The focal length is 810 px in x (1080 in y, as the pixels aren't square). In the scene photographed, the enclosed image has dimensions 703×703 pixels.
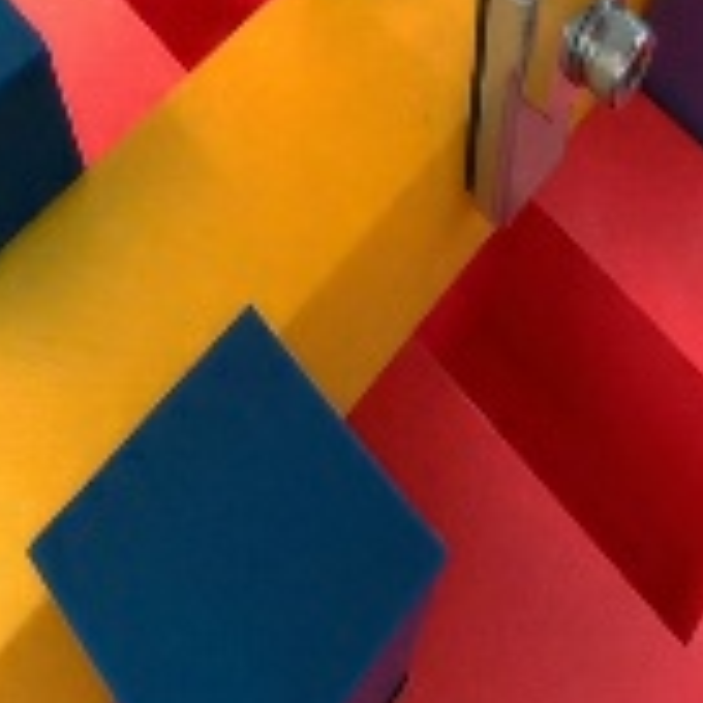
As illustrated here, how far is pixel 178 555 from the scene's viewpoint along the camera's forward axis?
84 mm

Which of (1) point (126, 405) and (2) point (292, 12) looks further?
(2) point (292, 12)

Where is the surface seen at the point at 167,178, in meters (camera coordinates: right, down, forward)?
(-0.027, -0.019, 0.119)

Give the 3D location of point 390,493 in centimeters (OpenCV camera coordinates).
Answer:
(0.4, 1.1, 8.6)

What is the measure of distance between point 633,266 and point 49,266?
10.6cm

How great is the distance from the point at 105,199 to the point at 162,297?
0.017 m

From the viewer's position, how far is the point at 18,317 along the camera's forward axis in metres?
0.110

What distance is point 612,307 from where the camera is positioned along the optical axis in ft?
0.521

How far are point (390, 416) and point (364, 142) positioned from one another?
0.040m

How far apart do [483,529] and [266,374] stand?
0.061 metres

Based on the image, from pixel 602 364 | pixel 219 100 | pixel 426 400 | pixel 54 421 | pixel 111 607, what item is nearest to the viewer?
pixel 111 607

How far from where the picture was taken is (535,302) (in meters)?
0.179

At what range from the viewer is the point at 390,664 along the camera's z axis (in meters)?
0.096

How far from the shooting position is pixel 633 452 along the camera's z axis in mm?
179

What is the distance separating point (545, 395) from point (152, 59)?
10.8cm

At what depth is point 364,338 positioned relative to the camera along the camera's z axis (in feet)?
0.420

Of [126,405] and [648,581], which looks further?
[648,581]

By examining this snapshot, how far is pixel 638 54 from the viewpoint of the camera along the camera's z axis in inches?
4.15

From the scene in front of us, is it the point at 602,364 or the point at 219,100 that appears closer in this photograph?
the point at 219,100

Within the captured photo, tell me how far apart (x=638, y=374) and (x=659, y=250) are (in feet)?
0.065

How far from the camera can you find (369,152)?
12.0cm

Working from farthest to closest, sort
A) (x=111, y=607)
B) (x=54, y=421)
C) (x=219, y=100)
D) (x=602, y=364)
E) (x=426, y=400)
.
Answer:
(x=602, y=364)
(x=426, y=400)
(x=219, y=100)
(x=54, y=421)
(x=111, y=607)

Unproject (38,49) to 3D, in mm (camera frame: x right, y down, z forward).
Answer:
(-40, -29, 102)
